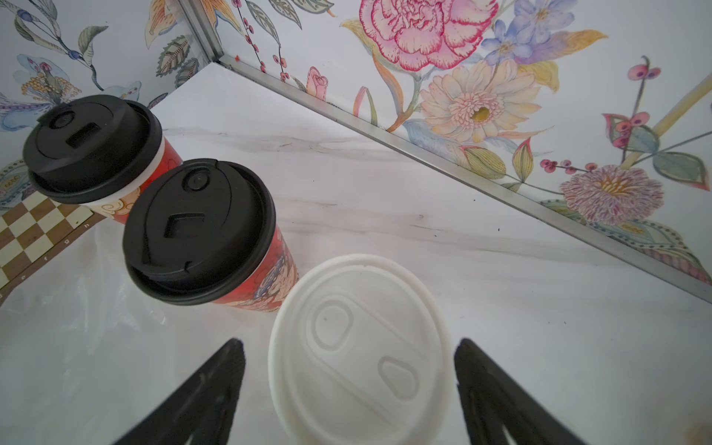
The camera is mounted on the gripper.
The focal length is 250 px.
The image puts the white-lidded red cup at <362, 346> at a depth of 11.0 cm.
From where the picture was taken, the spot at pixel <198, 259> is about 13.3 cm away.
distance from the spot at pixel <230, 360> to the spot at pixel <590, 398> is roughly 33.9 cm
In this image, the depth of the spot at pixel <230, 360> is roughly 8.7 cm.
